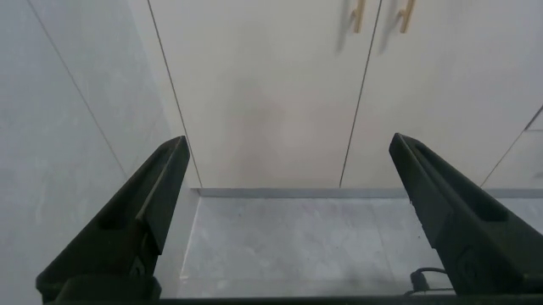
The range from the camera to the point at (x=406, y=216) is 835 millimetres.
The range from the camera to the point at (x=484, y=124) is 637 millimetres.
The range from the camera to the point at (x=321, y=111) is 594 millimetres.
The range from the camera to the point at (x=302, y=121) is 609 millimetres.
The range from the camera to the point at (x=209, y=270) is 725 millimetres.
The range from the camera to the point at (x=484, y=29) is 489 millimetres.
